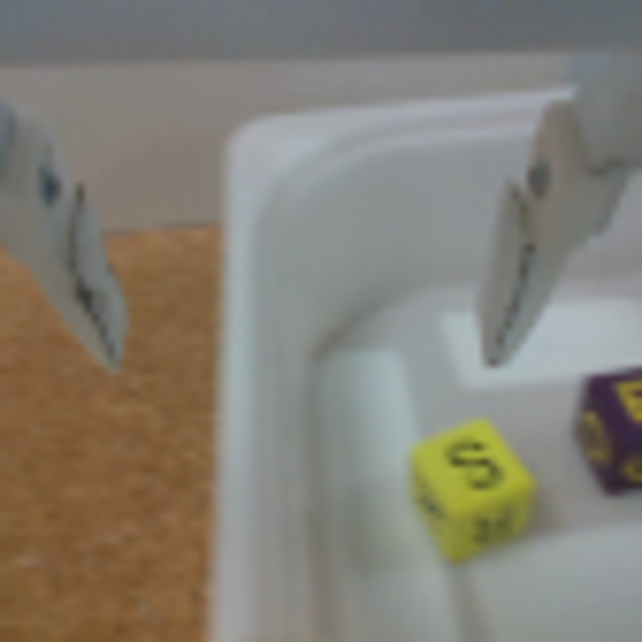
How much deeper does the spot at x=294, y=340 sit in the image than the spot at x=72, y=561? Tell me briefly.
The spot at x=294, y=340 sits 5.0cm further back.

